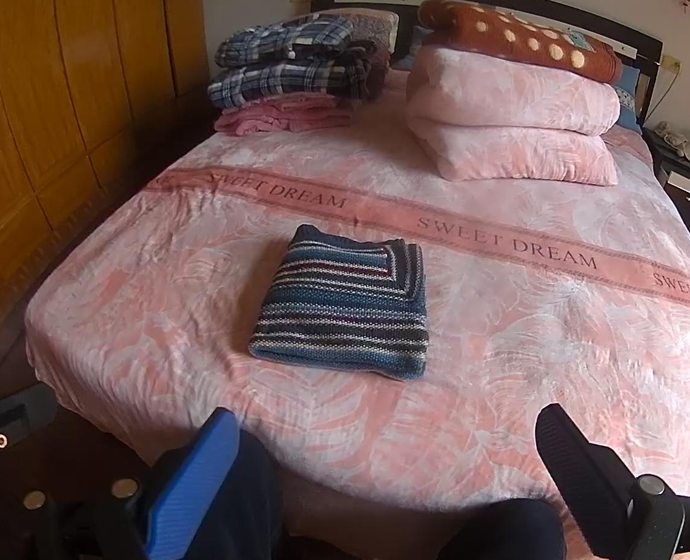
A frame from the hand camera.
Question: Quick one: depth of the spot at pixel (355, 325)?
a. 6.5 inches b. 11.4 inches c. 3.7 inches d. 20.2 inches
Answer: d.

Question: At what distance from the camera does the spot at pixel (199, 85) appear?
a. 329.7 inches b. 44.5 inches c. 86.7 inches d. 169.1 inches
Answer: c.

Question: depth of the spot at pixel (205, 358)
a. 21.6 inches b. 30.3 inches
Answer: a.

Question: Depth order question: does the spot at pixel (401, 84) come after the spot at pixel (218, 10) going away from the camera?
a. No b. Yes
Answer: a.

